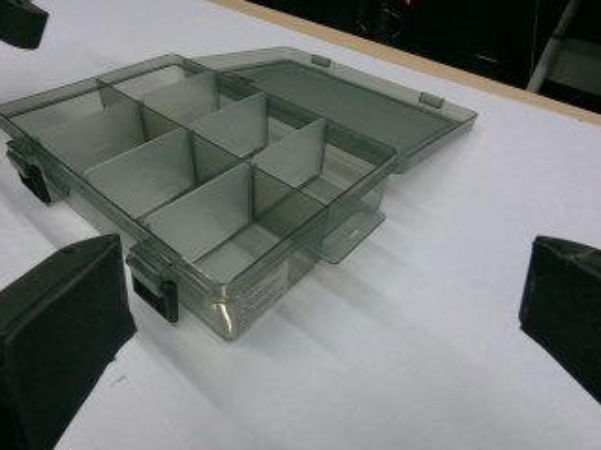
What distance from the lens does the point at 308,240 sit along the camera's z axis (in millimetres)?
173

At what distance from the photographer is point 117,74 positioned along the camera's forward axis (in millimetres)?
281

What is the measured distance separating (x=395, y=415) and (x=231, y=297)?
7.8cm

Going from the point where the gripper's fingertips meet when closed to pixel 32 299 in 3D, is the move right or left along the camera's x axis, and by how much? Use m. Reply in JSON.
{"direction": "left", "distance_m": 0.047}

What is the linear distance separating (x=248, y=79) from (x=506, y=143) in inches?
8.69

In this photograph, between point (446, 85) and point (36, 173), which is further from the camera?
point (446, 85)

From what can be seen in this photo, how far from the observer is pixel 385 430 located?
0.154 m

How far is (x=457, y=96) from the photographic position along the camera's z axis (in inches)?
14.70

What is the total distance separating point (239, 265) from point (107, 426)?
0.295ft

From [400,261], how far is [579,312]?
14.6 cm

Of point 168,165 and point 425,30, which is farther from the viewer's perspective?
point 425,30

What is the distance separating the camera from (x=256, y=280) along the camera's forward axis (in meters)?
0.161

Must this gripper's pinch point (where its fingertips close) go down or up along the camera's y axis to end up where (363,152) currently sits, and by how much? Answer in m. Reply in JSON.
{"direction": "up", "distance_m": 0.048}

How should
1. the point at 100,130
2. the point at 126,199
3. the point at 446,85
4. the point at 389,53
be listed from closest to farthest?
the point at 126,199 → the point at 100,130 → the point at 446,85 → the point at 389,53

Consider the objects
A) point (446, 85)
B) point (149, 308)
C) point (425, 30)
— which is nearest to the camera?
point (149, 308)

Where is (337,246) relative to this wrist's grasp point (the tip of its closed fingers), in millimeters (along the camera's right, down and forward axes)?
(10, 3, 62)

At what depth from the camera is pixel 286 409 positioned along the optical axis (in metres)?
0.157

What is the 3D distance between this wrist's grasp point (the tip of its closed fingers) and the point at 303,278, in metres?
0.094

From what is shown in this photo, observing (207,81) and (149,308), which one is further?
(207,81)

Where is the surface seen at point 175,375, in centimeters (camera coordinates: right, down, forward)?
(-5.0, 6.1, 16.3)

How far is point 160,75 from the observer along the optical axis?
0.999 ft

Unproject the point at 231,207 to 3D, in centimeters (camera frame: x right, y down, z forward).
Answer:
(-3.5, -0.9, 20.8)

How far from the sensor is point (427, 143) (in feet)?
0.866

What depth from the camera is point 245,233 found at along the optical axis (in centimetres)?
22.2

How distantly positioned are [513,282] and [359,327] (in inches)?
3.51

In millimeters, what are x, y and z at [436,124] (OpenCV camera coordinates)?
(109, -80, 329)

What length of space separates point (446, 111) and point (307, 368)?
263 millimetres
